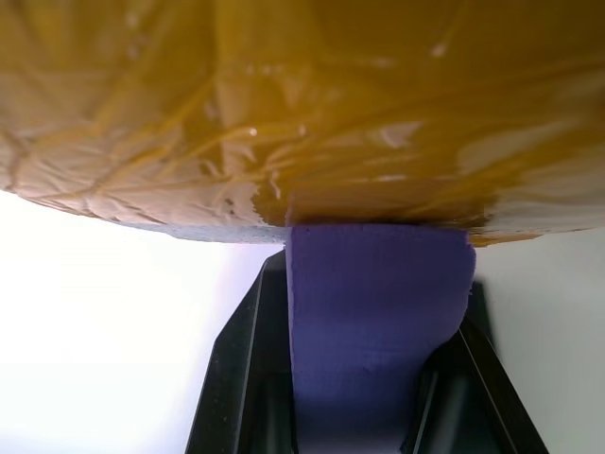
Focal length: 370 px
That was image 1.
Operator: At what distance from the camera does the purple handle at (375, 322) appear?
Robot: About 2.3 inches
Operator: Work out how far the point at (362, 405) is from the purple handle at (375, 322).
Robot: About 0.6 inches
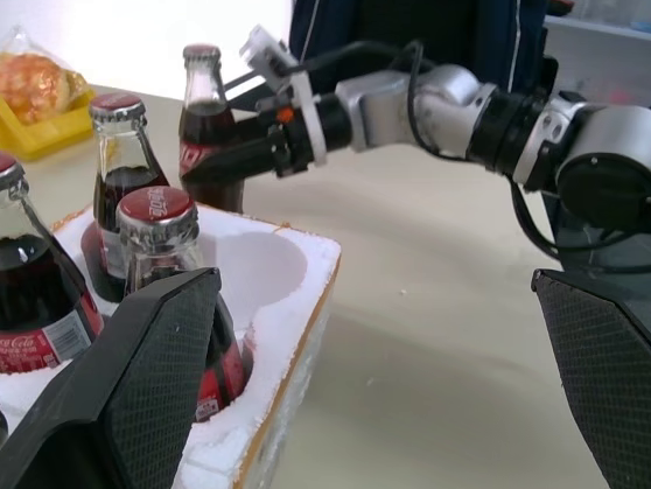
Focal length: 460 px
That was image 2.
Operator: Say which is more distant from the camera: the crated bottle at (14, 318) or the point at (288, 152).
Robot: The point at (288, 152)
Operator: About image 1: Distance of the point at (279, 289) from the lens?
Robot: About 2.8 inches
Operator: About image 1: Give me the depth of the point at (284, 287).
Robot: About 2.8 inches
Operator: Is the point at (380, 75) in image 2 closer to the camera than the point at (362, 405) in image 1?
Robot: No
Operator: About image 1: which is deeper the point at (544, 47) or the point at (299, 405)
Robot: The point at (299, 405)
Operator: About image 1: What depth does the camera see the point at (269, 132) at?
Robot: About 1.7 inches
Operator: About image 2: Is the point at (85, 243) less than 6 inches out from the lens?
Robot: No
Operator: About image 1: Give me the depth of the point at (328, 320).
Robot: About 2.3 inches
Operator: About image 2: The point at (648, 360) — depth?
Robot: About 2.5 inches
